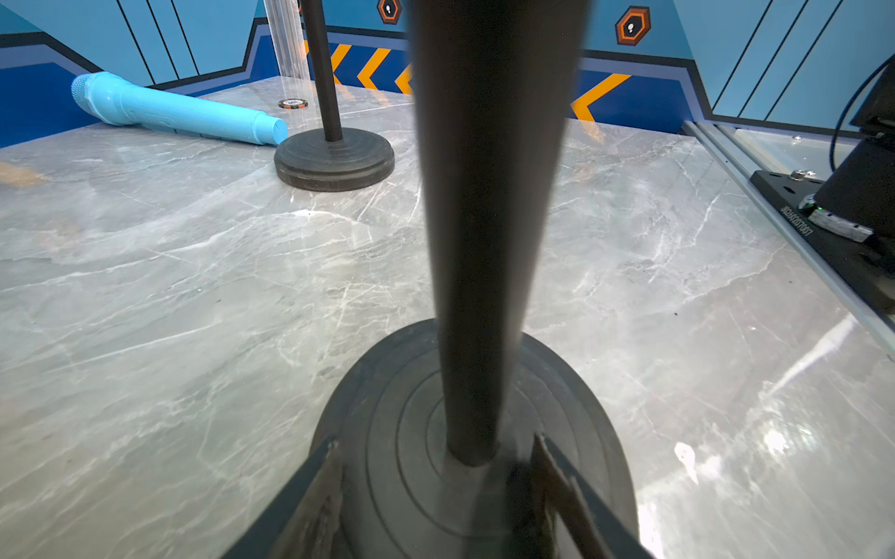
Measured from the fingertips, the thin black metal pole located at (327, 103) is 28.4 centimeters away.
